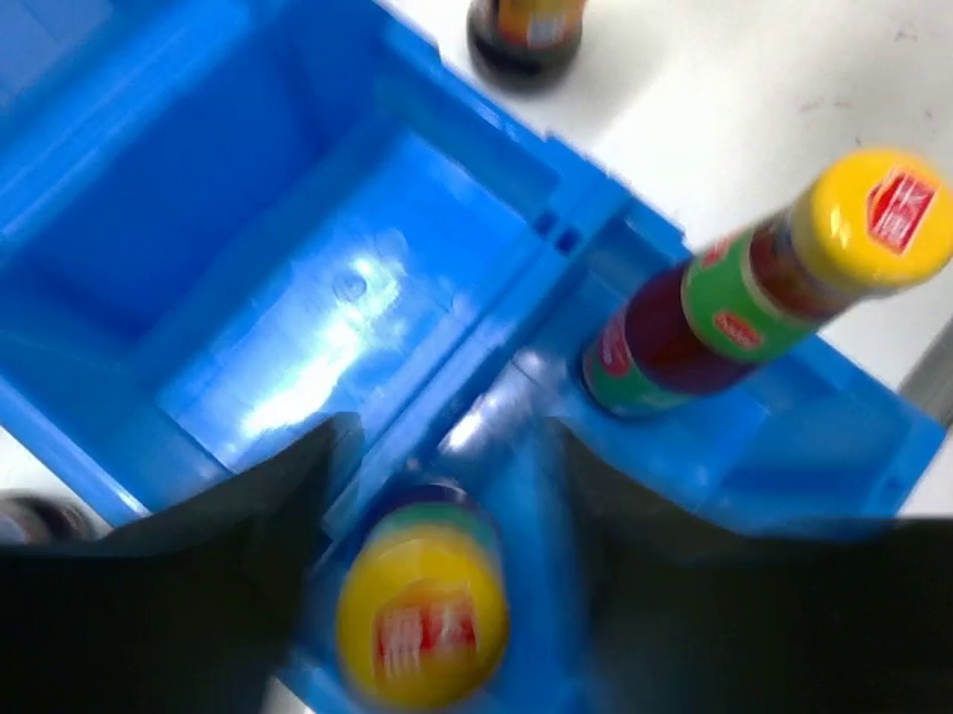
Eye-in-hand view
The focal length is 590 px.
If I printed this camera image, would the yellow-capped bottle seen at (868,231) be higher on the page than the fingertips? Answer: Yes.
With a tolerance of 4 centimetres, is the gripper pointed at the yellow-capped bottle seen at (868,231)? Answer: no
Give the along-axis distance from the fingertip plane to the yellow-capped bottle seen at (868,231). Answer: 21 millimetres or so.
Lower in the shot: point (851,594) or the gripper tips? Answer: Point (851,594) is lower in the shot.
